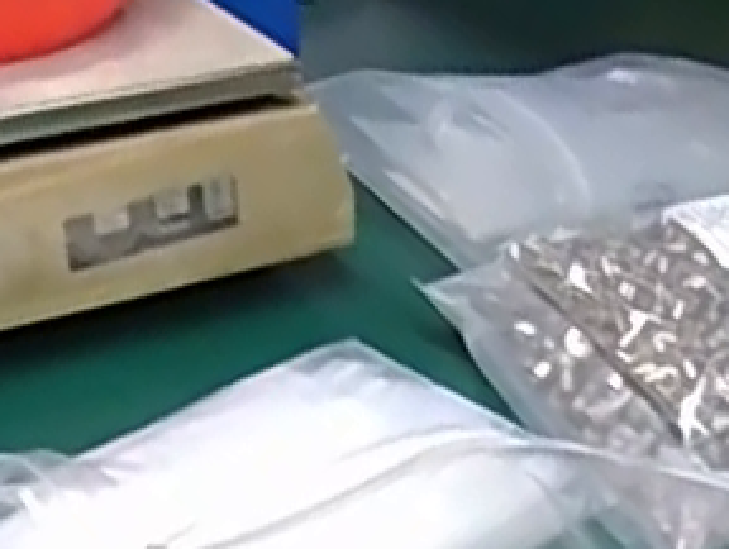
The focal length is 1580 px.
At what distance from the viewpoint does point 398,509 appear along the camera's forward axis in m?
0.498

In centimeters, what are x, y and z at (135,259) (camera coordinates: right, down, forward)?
(-9.4, -0.6, 64.7)

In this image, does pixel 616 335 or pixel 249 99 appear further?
pixel 249 99

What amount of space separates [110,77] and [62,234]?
6.5 cm

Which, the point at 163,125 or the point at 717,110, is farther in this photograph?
the point at 717,110

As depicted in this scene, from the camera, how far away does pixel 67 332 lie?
0.644 m

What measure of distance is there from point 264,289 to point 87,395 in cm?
9.3

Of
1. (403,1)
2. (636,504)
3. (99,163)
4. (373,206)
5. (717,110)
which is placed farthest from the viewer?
(403,1)

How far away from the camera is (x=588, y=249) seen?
0.621 metres

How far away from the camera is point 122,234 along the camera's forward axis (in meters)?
0.637

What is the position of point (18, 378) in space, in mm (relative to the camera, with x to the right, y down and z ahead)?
(-137, 41, 626)

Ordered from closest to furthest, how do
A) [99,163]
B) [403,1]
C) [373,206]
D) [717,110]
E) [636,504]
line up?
[636,504] → [99,163] → [373,206] → [717,110] → [403,1]

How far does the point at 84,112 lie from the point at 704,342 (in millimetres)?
248

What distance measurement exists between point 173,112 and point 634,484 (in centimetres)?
23.2

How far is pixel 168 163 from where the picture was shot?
2.078 feet

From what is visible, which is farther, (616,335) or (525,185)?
(525,185)

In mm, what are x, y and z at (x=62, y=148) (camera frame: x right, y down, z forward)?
(-116, -49, 606)

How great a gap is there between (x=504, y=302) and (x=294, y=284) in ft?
0.338

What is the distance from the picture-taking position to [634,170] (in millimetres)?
744

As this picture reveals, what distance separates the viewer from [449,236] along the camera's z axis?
71.5 centimetres

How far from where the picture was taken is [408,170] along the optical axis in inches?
30.27

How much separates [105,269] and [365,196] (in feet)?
0.414

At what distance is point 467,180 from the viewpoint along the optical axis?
0.749 metres
